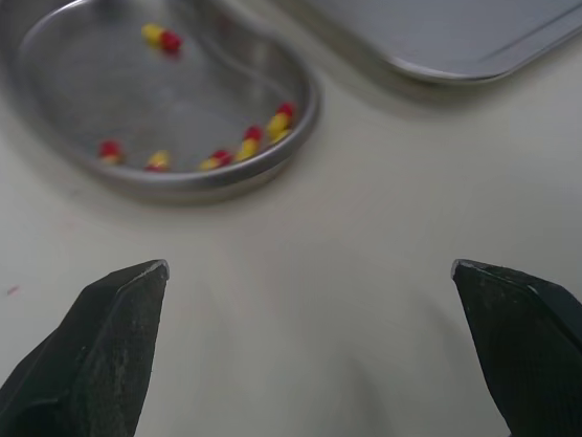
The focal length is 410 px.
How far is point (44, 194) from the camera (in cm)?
16.4
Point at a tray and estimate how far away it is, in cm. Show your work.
Pixel: (73, 63)
Opposite edges: (4, 91), (318, 91)
Size in pixels = 318 - 4 = 314 px
Actual size ≈ 14.3 cm
Depth = focal length · actual size / size in pixels = 410 · 14.3 / 314 = 18.7 cm
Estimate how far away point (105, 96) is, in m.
0.19
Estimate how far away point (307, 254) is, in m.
0.16
